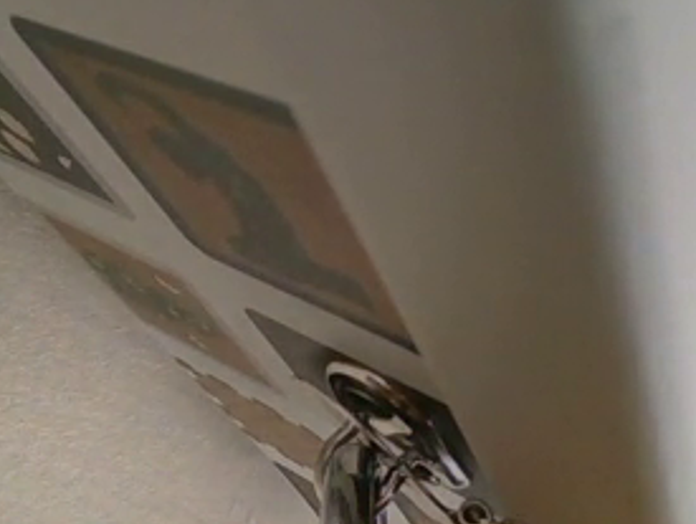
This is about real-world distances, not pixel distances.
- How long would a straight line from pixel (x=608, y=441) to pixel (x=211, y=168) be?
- 1.4 inches
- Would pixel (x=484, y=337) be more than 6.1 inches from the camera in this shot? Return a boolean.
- False
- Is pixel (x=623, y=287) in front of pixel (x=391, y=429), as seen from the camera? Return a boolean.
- True
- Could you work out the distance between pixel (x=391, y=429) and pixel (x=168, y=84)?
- 1.5 inches
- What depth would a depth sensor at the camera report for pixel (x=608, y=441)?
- 2.7 inches
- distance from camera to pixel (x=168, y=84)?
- 2.7 inches
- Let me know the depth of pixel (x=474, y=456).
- 3.3 inches
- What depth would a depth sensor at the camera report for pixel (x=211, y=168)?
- 2.9 inches
